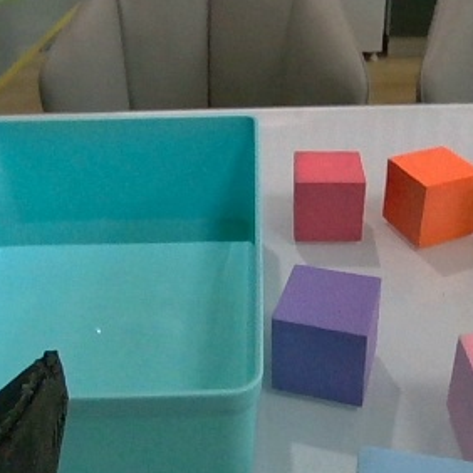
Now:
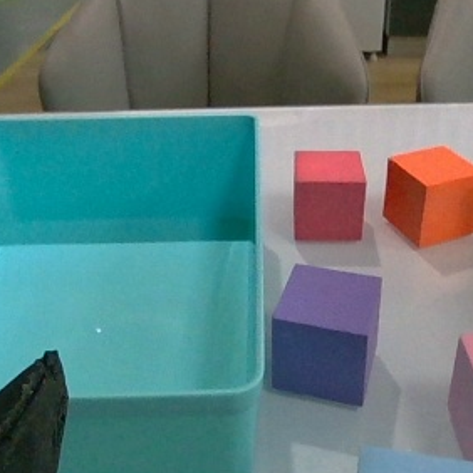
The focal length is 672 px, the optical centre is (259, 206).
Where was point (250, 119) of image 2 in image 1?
[250, 120]
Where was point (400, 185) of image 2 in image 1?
[399, 185]
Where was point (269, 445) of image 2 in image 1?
[268, 445]
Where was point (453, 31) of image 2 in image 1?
[453, 31]
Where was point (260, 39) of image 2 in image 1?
[260, 40]
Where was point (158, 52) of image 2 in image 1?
[158, 53]
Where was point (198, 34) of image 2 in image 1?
[198, 35]
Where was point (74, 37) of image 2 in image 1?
[74, 38]
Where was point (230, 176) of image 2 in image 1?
[230, 177]
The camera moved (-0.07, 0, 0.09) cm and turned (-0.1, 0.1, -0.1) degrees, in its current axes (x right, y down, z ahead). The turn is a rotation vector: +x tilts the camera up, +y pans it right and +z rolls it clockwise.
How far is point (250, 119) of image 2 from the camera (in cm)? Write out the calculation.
Match in image 1: (250, 120)
Lens distortion: small
Without the rotation = (250, 120) rotated by (0.1, -0.1, 0.1) degrees = (249, 119)
Parallax in x = 249 − 250 = -1 px, too small to triangulate
Depth by eye ≈ 56.2 cm
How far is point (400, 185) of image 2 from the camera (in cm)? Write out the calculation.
Match in image 1: (399, 185)
Lens distortion: small
Without the rotation = (399, 185) rotated by (0.1, -0.1, 0.1) degrees = (398, 184)
Parallax in x = 398 − 400 = -2 px, too small to triangulate
Depth by eye ≈ 57.3 cm
